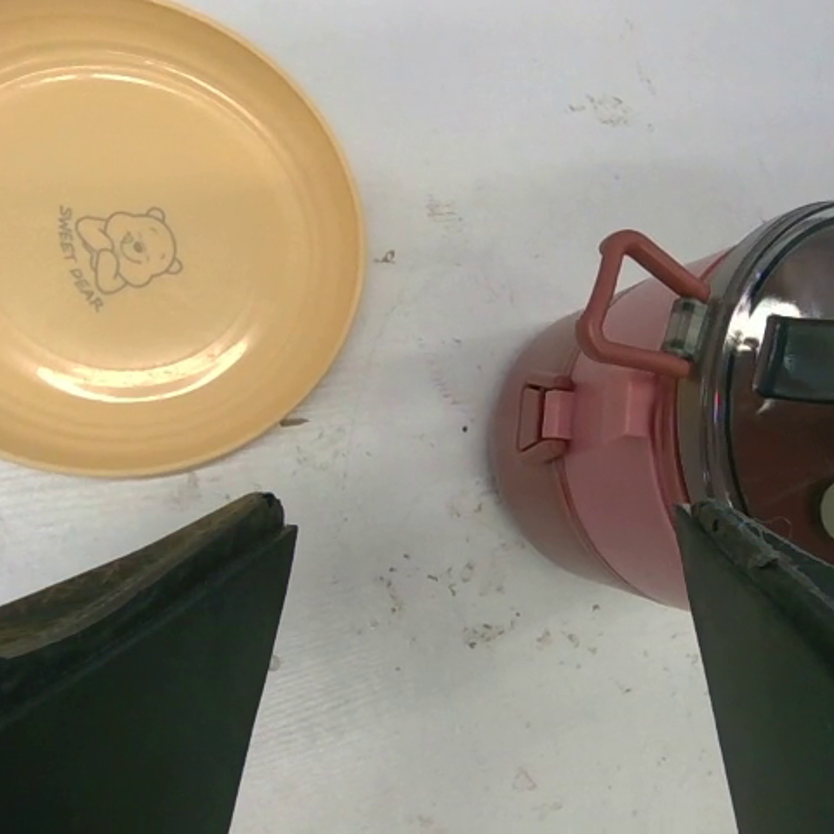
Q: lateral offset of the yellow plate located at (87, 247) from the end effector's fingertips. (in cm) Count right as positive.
-17.6
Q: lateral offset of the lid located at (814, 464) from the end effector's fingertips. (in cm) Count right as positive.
10.4
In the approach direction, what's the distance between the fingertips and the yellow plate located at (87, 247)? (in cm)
17.5
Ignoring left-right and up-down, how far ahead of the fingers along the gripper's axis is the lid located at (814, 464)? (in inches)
2.6
